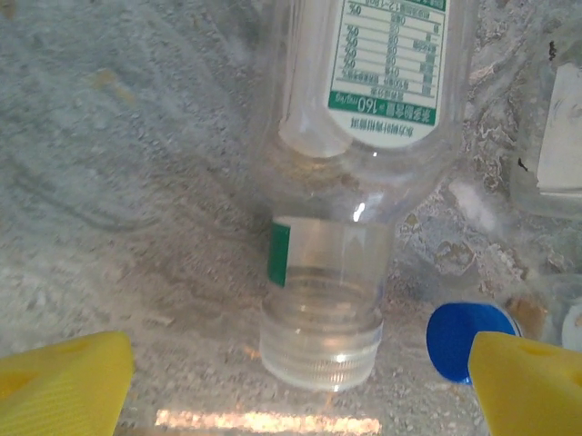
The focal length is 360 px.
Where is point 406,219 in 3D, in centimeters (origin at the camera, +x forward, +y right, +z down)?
(15.9, 5.0, 0.0)

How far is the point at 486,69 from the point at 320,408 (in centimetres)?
17.1

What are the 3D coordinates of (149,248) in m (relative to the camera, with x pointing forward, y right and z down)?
(0.133, -0.054, 0.011)

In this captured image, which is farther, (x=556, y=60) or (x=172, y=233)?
(x=556, y=60)

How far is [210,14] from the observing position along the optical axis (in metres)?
0.129

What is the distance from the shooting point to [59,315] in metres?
0.128

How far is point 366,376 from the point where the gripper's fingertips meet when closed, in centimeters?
3.3

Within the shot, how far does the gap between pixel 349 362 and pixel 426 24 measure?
0.095 metres

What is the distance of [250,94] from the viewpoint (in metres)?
0.136

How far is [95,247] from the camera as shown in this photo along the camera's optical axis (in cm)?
12.8

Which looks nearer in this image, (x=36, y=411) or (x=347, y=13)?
(x=36, y=411)

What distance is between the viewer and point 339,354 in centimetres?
10.6

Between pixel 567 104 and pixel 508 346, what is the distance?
0.155m

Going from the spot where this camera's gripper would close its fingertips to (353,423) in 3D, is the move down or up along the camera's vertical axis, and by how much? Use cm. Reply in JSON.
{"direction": "down", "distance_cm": 6.0}

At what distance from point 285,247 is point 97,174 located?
0.243 ft

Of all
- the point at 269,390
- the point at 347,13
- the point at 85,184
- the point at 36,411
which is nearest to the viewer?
the point at 36,411

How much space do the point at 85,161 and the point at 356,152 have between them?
95mm

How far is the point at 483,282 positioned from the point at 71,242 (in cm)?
18.0

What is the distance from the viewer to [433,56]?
0.088 meters

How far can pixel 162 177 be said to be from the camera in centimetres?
13.1

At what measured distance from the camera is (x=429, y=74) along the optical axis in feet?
0.290

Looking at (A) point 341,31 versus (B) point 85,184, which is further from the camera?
(B) point 85,184

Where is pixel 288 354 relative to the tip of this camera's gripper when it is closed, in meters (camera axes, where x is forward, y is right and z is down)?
(0.016, -0.003, 0.007)

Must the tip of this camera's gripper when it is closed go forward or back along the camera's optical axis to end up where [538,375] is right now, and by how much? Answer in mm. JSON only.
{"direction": "back", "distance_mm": 25}

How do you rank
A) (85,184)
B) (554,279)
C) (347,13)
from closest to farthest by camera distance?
1. (347,13)
2. (85,184)
3. (554,279)

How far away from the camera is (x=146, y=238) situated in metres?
0.132

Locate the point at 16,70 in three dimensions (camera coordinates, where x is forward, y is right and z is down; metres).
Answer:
(0.116, -0.091, -0.049)
